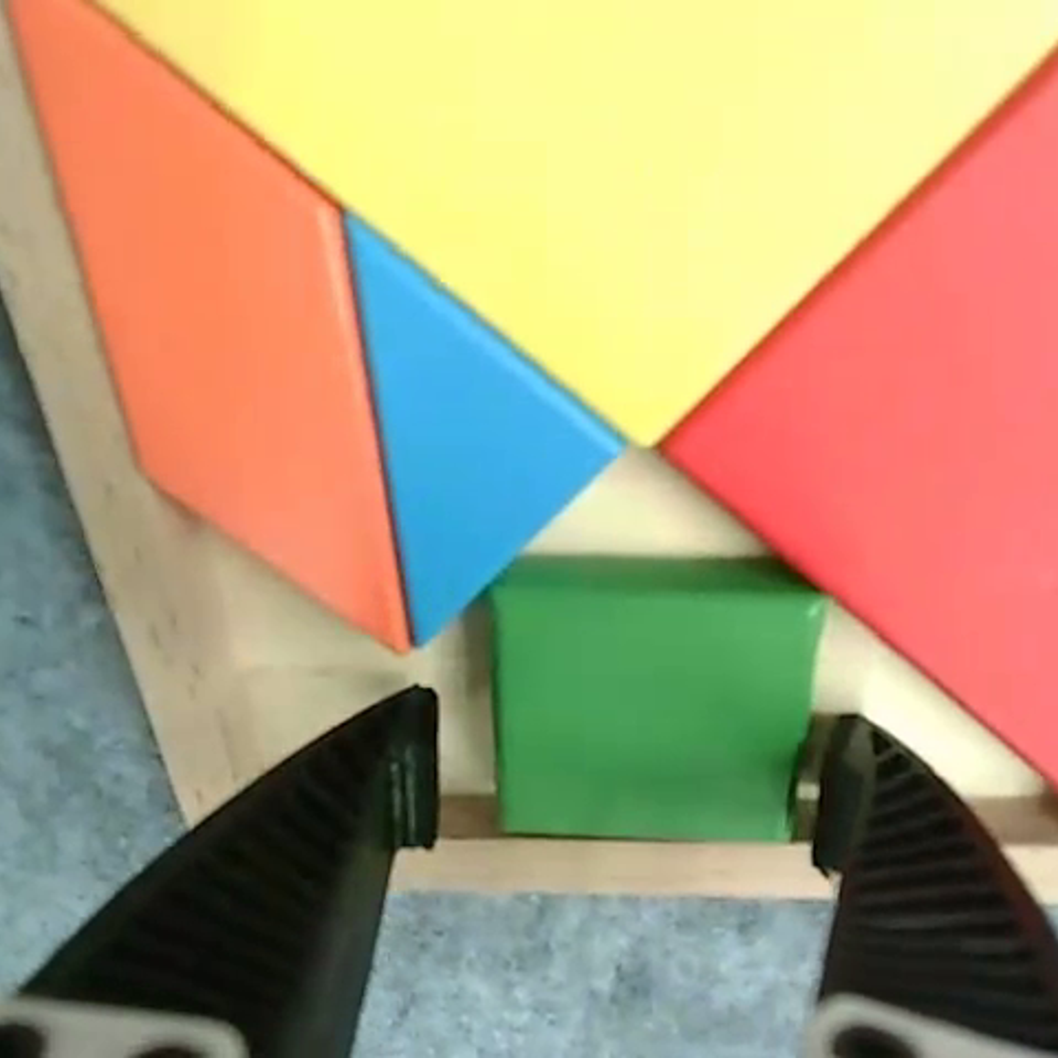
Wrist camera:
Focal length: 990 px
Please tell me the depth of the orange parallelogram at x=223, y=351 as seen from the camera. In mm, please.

I'd estimate 94 mm.

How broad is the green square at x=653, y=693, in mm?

Approximately 35 mm.

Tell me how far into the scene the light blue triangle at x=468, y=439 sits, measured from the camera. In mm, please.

The light blue triangle at x=468, y=439 sits about 95 mm away.

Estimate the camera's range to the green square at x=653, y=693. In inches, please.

It's 4.2 in away.

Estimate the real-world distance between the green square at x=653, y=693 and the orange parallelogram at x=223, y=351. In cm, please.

About 5.6 cm.

